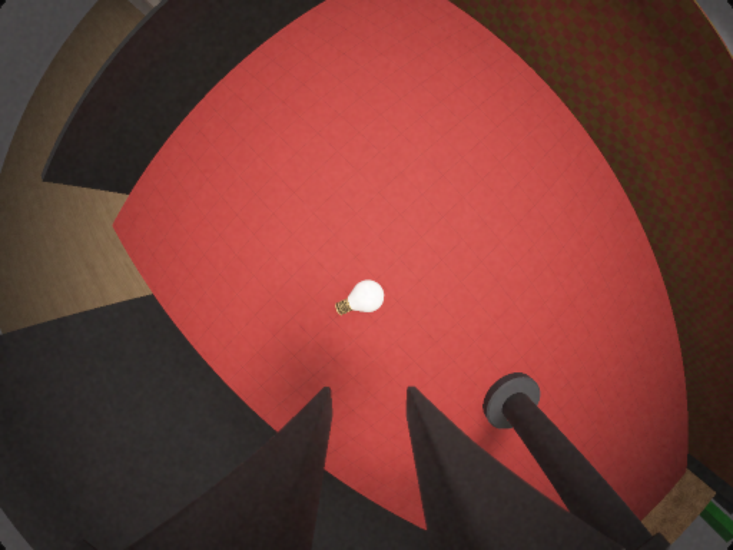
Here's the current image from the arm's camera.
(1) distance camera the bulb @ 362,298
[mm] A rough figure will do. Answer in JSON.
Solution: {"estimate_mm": 309}
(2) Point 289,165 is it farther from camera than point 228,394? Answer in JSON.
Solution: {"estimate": false}
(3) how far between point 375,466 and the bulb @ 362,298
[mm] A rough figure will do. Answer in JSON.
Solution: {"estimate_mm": 283}
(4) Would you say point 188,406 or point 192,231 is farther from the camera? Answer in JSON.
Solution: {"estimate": "point 188,406"}
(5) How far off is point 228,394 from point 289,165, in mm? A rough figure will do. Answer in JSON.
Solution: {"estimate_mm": 646}
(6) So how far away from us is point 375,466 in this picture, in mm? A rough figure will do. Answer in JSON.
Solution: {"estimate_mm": 373}
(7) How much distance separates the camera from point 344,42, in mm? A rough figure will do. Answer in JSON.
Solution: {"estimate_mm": 310}
